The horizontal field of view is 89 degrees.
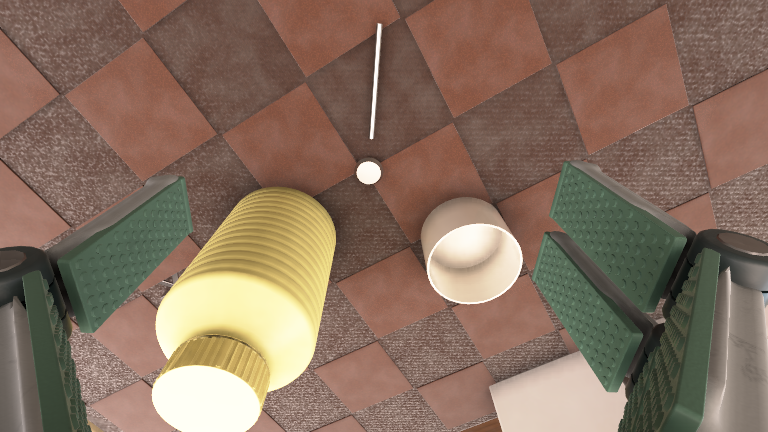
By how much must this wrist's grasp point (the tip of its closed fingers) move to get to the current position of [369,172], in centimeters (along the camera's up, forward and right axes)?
(6.4, 41.0, -1.6)

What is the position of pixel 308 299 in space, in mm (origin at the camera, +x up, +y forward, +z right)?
(-92, 435, -83)

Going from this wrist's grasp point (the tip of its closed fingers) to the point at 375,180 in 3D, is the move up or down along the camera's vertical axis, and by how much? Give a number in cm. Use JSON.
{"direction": "up", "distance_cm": 5.3}

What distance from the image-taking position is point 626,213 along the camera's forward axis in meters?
0.126

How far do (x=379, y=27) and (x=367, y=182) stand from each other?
211 mm

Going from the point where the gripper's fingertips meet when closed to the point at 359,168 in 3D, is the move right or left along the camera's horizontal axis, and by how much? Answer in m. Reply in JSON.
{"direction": "left", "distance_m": 0.030}

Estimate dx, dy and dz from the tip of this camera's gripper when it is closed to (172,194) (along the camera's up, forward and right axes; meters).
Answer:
(0.009, -0.016, -0.080)

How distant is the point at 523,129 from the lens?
57.3 cm

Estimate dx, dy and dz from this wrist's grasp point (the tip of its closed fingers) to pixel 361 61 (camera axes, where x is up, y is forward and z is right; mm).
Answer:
(207, 354, -25)

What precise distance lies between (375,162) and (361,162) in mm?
21

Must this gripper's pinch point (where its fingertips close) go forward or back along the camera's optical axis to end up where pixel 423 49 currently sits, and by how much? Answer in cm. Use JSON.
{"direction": "forward", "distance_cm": 34.5}

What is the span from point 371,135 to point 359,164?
4.6 cm

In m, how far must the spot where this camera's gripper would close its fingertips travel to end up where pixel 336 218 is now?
0.462

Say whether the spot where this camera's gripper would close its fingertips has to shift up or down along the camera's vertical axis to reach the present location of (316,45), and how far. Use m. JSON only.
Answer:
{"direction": "up", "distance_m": 0.223}

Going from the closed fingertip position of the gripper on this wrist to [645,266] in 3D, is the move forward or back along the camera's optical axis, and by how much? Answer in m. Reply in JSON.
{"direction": "back", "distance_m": 0.058}

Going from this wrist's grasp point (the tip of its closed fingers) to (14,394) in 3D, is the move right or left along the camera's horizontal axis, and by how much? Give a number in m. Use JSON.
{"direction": "left", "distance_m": 0.066}

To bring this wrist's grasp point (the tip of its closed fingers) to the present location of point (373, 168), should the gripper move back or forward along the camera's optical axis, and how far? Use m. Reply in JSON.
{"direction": "forward", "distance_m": 0.407}

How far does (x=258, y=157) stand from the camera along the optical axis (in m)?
0.582

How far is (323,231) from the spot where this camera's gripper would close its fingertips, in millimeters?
401

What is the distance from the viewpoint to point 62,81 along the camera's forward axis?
1.760 feet
